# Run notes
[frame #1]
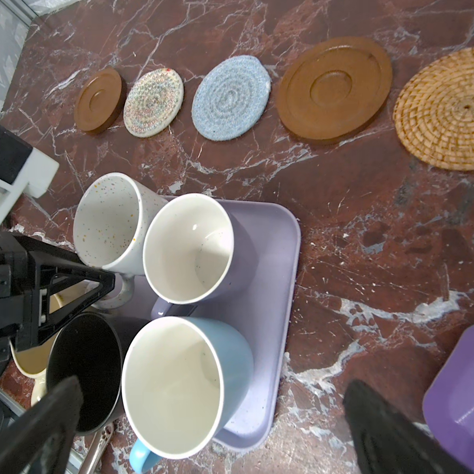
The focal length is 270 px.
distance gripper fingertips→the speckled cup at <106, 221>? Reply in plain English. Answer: I estimate 249 millimetres.
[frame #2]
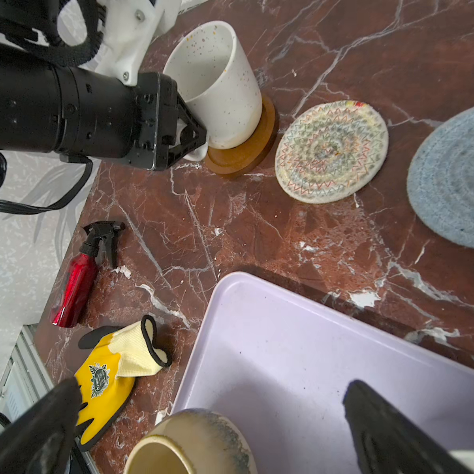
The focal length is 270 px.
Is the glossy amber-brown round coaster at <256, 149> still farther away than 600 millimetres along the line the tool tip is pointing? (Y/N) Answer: N
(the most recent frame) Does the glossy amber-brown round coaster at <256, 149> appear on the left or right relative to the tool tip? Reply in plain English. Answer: Hmm, right.
